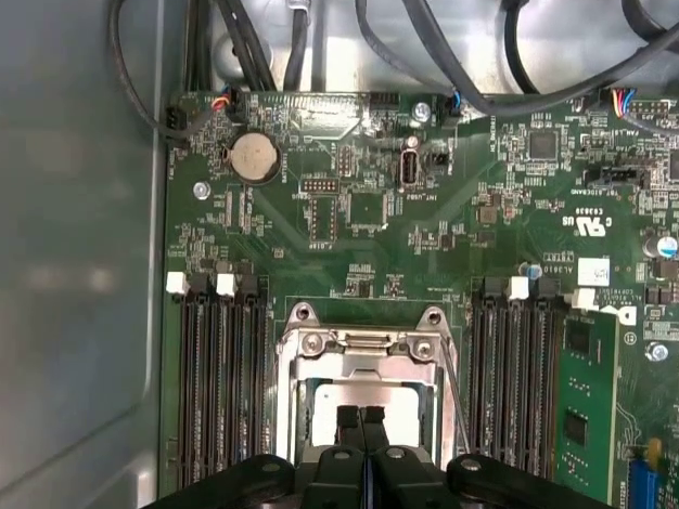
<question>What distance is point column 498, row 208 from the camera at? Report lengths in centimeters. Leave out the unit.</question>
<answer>18.3</answer>
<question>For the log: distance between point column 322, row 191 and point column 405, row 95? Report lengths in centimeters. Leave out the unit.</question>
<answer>5.5</answer>
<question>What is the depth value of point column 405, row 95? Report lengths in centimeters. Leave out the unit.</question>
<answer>18.7</answer>
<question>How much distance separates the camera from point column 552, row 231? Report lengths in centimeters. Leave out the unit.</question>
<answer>18.1</answer>
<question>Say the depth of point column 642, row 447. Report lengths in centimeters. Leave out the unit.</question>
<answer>17.8</answer>
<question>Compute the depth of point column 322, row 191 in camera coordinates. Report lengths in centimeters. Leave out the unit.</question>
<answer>18.6</answer>
